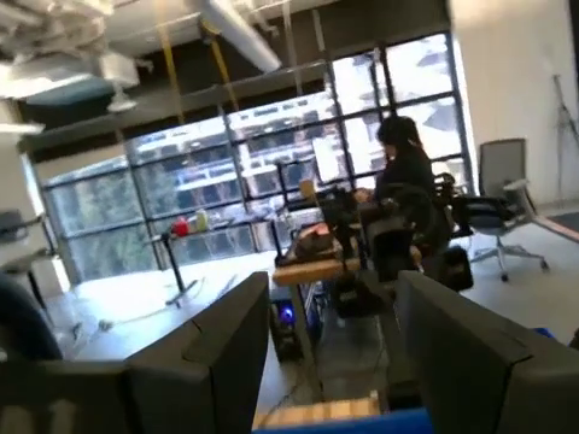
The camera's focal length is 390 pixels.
- Estimate the distance from the camera to the spot at (325, 373). In feet, please. Leave out the unit.
= 7.7
- Along the viewing direction, how far away is the spot at (116, 100)? In feet, please. Leave out the unit.
= 15.8
- Depth reading at the spot at (323, 172)? In feet, please. Leave out the unit.
= 14.9
- What's the distance from my viewpoint to the spot at (465, 40)? In feet, please. Leave out the unit.
= 13.4
- Would you say the spot at (218, 170) or the spot at (314, 269) is farther from the camera?
= spot at (218, 170)
- Are the camera and the spot at (56, 321) less than 30 feet apart?
= Yes
- how far the spot at (314, 269) from the spot at (218, 170)
In feet, please. Leave out the unit.
= 10.2
